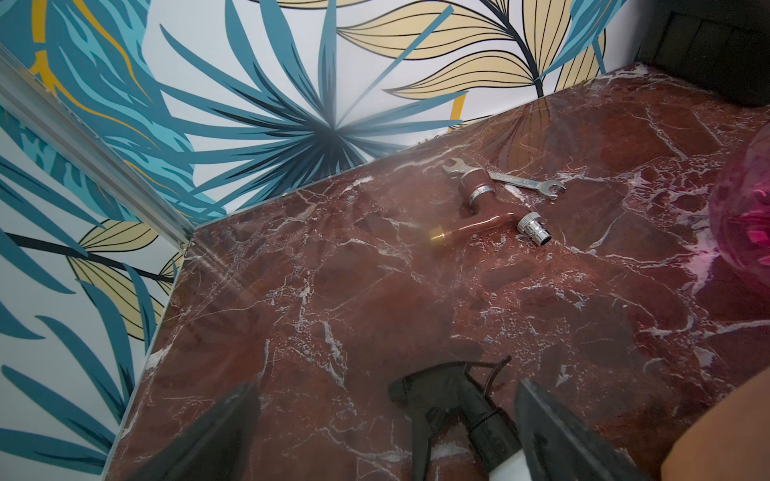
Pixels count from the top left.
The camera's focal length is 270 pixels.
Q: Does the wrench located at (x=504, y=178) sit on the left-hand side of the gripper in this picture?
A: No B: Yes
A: A
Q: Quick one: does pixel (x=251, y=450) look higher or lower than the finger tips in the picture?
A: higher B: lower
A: B
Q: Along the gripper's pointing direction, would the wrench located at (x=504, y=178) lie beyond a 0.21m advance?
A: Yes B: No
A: A
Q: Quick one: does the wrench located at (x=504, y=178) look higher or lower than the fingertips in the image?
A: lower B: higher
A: B
